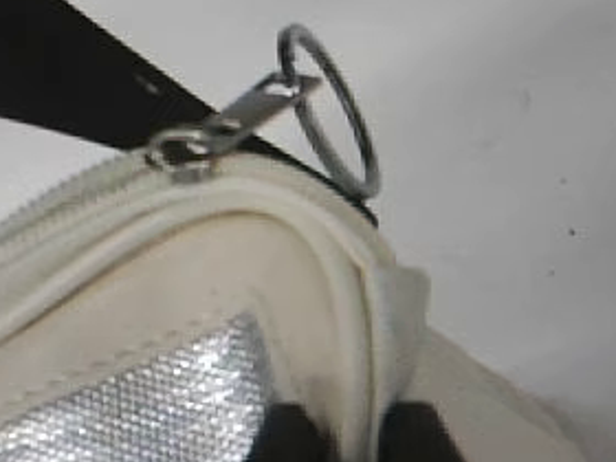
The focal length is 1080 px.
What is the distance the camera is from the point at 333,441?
0.114m

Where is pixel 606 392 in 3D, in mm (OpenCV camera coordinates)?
(64, 35, 229)

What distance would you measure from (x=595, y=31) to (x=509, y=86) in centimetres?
2.4

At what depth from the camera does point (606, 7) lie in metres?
0.263

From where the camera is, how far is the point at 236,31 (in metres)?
0.313

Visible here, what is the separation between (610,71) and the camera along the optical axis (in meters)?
0.256

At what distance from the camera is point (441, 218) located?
0.262m

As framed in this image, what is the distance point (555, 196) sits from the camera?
25.0 cm

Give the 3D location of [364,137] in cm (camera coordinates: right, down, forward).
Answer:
(1.5, -2.4, 28.1)

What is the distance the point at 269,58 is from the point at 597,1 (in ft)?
0.301

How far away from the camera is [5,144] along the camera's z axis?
34.1 centimetres

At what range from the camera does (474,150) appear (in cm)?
26.4

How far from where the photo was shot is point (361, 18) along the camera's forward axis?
0.967 ft

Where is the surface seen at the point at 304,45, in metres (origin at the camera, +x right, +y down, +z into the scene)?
(-0.001, -0.051, 0.301)
